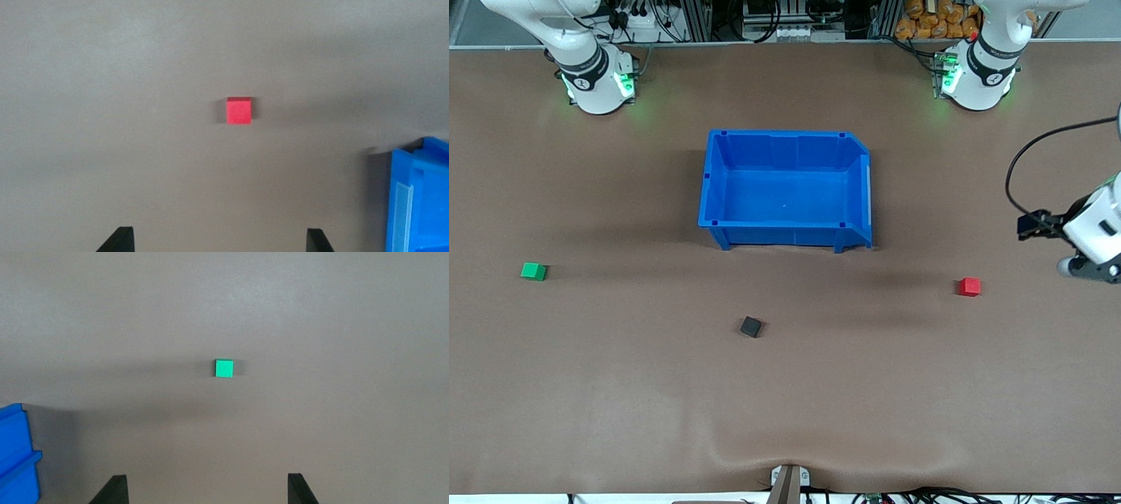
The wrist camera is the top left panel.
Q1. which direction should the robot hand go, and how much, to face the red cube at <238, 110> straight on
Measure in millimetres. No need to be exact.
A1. 7 millimeters to the right, then 76 millimeters up

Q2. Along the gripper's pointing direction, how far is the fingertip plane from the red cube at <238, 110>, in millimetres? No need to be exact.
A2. about 262 millimeters

